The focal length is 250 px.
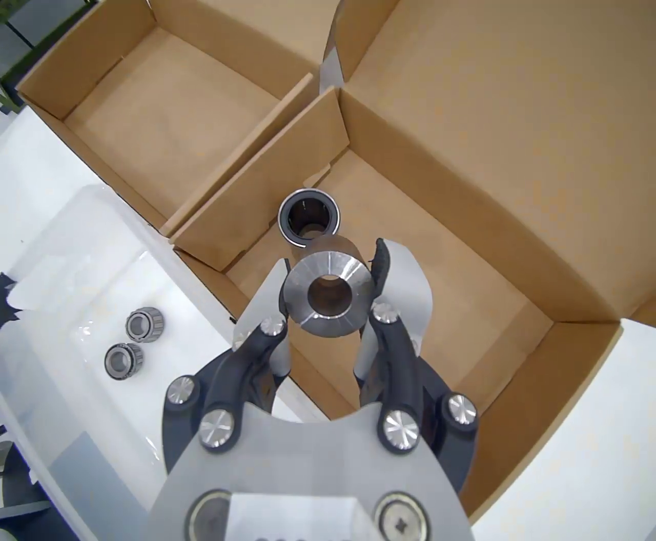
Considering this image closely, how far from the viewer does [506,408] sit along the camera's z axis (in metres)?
0.207

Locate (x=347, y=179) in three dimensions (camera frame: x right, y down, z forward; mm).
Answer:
(27, -88, 270)

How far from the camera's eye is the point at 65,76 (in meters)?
0.283

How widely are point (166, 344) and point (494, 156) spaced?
1.162 ft

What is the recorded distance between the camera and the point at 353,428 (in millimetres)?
58

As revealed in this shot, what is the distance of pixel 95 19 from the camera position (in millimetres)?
270

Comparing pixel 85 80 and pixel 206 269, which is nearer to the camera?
pixel 206 269

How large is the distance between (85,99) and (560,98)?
537mm

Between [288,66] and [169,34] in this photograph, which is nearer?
[288,66]

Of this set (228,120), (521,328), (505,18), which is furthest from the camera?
(228,120)

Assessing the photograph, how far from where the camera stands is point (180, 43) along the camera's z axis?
1.046 ft

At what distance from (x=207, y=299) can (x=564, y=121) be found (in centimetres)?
28.7

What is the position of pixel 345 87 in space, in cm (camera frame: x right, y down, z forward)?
(2.1, -15.5, 21.5)

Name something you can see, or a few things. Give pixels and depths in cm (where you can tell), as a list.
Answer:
- clear tray [77, 245]
- steel bushing [328, 301]
- dark sleeve [308, 217]: 22.2 cm

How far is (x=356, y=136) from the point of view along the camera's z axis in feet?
0.823

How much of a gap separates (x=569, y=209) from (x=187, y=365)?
0.367 metres

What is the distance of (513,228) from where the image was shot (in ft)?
0.623

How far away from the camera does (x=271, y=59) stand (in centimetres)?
25.3
